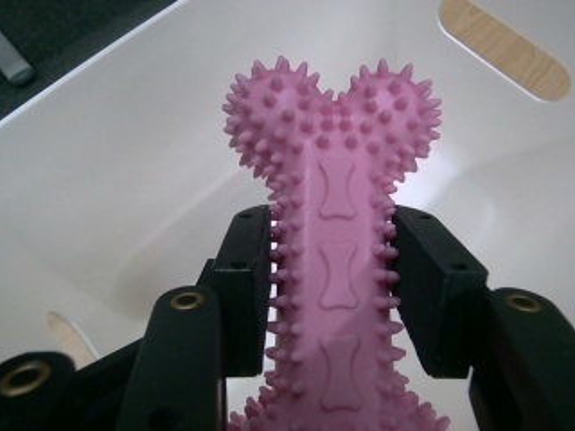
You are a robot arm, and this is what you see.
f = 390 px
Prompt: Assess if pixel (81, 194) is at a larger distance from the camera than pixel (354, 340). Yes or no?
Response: Yes.

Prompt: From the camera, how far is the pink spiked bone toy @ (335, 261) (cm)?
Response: 7.5 cm.

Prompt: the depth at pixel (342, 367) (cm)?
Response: 6.9 cm.

